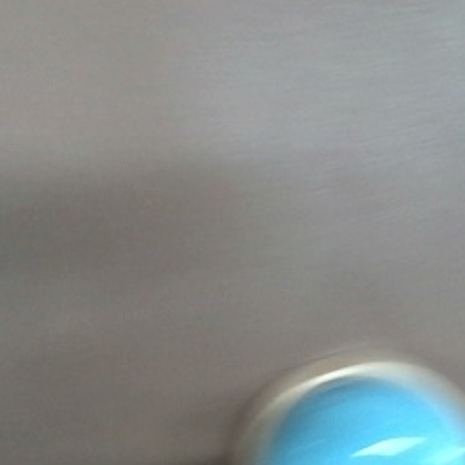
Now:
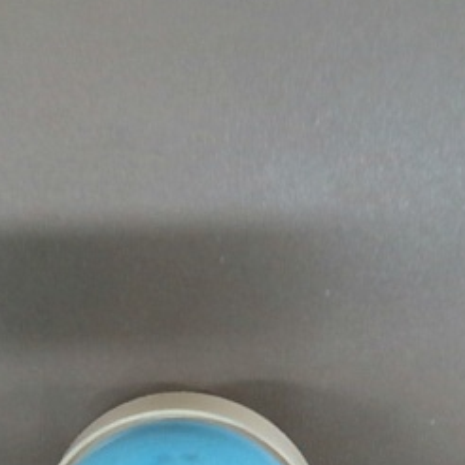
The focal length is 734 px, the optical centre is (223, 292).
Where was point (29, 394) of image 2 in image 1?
out of view
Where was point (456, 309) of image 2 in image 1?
out of view
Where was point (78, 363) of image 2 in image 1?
out of view
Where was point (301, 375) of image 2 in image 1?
out of view
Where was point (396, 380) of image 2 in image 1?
out of view
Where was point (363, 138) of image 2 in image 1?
out of view
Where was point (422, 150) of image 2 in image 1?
out of view
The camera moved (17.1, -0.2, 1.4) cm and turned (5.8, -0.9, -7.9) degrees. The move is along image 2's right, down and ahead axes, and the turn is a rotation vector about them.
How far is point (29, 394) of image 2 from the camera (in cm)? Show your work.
Same point in image 1: out of view, so can't triangulate
Depth: about 18.3 cm
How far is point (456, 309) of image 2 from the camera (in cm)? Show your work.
Same point in image 1: out of view, so can't triangulate
Depth: about 17.7 cm
